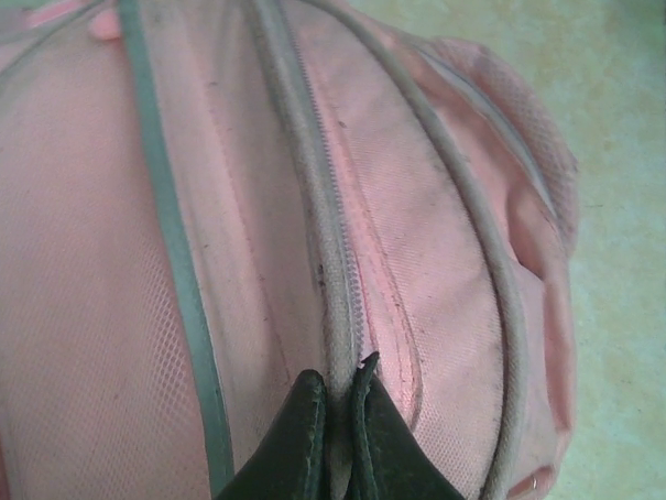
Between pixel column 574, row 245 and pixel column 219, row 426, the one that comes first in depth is pixel column 219, row 426.
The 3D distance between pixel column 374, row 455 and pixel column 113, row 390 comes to 0.102 m.
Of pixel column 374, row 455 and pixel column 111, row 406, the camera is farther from pixel column 111, row 406.
